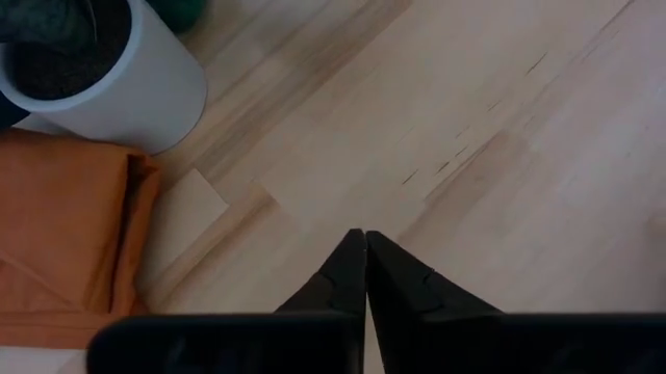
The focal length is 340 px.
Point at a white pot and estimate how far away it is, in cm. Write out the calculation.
Position in the image: (137, 110)
Edges: (38, 115), (192, 57)
Span in pixels = sqrt((192 - 38)^2 + (115 - 57)^2) = 165 px
True span: about 9.7 cm
Distance = focal length * true span / span in pixels = 340 * 9.7 / 165 = 20.0 cm
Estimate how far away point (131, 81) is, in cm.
18.8
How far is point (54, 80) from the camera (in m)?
0.184
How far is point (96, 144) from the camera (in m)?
0.201
